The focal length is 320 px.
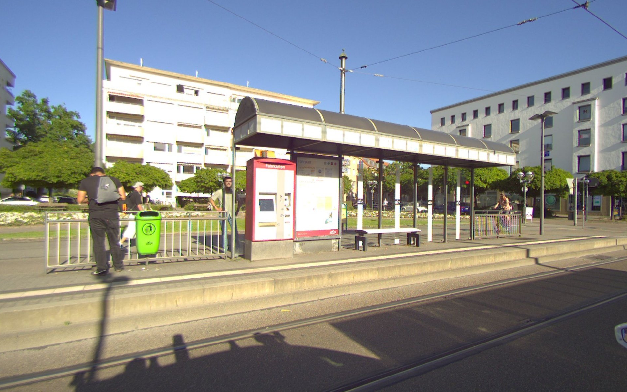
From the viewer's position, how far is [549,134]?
43.8 meters

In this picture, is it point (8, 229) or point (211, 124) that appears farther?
point (211, 124)

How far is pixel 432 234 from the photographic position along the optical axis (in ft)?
38.5

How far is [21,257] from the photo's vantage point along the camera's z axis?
6.47 metres

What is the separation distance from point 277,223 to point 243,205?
0.76 meters

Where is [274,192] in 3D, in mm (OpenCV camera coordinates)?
(-774, -58, 6493)

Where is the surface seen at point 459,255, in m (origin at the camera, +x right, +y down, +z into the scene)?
(3.15, 1.23, 7.00)

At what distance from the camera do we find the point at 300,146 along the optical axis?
23.9 feet

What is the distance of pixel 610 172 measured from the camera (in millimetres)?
30757

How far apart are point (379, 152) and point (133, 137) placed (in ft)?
147

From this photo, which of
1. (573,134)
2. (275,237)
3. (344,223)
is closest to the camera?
(275,237)

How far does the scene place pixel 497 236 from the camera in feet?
35.5

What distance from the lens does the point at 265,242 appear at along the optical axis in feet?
20.9

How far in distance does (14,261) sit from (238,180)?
434 centimetres

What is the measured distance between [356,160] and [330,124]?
86.7 inches

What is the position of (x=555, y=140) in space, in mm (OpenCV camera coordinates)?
(32288, -7155, 43110)

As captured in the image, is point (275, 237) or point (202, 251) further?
point (202, 251)

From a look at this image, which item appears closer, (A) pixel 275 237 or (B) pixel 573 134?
(A) pixel 275 237

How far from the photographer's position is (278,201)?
647 centimetres

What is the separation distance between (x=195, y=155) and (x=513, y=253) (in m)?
46.5

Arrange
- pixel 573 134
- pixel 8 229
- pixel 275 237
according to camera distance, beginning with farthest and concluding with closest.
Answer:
pixel 573 134 > pixel 8 229 > pixel 275 237

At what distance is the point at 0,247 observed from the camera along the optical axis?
8.29 m

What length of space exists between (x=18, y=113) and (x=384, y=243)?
74.9 metres
